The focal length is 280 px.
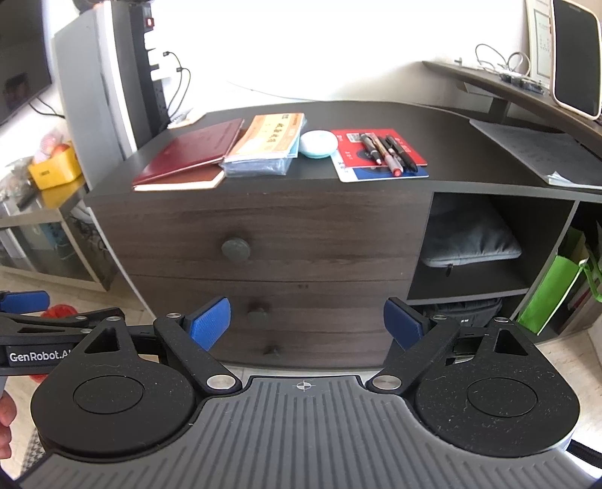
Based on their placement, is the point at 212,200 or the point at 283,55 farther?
the point at 283,55

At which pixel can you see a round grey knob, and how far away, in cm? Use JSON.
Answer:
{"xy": [236, 249], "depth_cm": 39.9}

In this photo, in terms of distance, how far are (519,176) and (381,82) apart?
1.490ft

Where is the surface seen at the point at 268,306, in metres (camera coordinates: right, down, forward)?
(-0.074, 0.123, 0.510)

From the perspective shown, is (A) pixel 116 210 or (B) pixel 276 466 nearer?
(B) pixel 276 466

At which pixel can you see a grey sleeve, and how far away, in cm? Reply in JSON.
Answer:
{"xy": [470, 241], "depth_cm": 52.7}

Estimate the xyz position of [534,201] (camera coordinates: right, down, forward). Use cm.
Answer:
(48.6, -8.4, 45.0)

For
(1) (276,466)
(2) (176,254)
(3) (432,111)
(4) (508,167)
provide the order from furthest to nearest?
(3) (432,111)
(2) (176,254)
(4) (508,167)
(1) (276,466)

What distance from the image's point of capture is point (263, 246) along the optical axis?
413 millimetres

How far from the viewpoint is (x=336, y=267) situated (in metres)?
0.43

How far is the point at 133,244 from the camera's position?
0.44 m

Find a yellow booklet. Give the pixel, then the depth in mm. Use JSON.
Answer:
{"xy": [269, 137], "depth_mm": 362}

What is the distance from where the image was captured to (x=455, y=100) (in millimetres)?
633

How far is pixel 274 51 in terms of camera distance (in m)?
0.59

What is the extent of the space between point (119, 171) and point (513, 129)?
86.5cm

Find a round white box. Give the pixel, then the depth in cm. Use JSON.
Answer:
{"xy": [318, 144], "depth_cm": 37.1}

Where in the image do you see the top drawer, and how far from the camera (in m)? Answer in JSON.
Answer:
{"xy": [260, 241], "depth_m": 0.406}

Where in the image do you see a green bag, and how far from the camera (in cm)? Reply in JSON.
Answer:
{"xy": [546, 297], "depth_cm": 58.2}

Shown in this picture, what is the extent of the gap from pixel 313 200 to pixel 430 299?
0.33 meters

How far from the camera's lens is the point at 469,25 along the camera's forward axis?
1.541ft

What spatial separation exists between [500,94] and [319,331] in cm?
54.7

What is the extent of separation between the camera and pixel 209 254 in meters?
0.43

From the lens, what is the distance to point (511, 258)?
0.55 m
